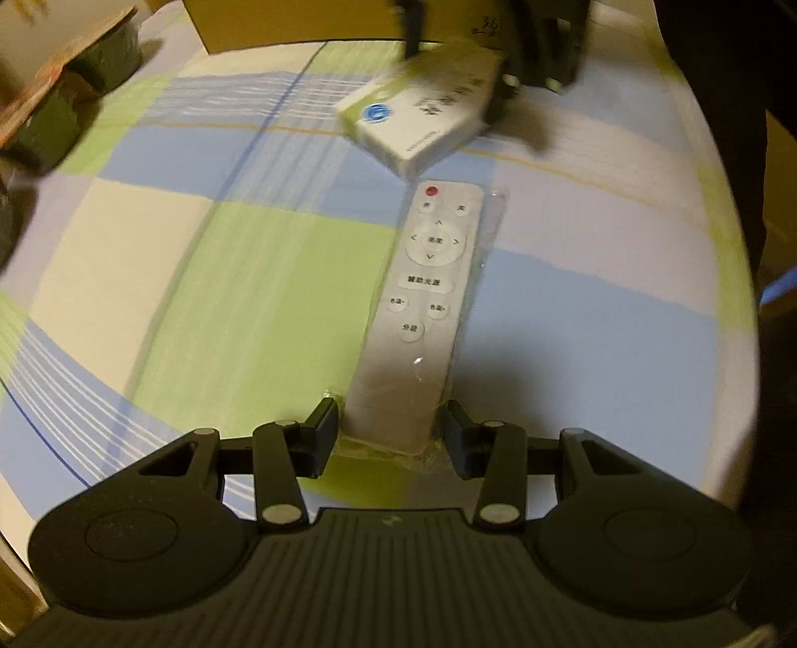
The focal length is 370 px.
0.026 metres wide hole, the white remote pass or not
Reply YES or NO.
Answer:
NO
What's the range from the camera to the white remote, in m?
Answer:
0.166
Depth reading at the brown cardboard box, in m?
Answer:
0.266
